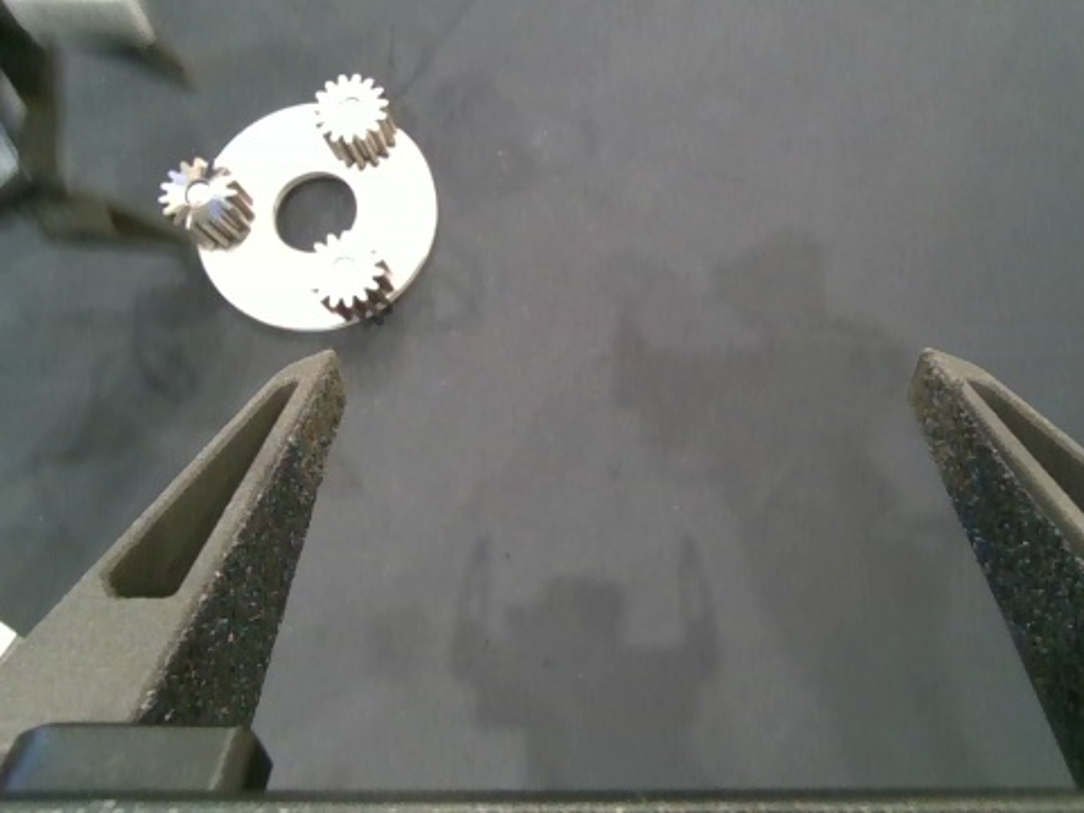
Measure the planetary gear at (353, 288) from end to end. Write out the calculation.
Physical size: about 4.4 cm
Edge pixels: (353, 240), (353, 317)
Size in the image = 317 - 240 = 77 px
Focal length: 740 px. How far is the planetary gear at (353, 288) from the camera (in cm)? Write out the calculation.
Depth = focal length * physical size / size in the image = 740 * 4.4 / 77 = 42.3 cm
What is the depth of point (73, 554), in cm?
39.1
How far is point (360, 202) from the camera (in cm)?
41.4
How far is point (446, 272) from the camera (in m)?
0.414
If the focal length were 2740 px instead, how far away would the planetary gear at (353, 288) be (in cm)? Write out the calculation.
Depth = focal length * physical size / size in the image = 2740 * 4.4 / 77 = 156.6 cm
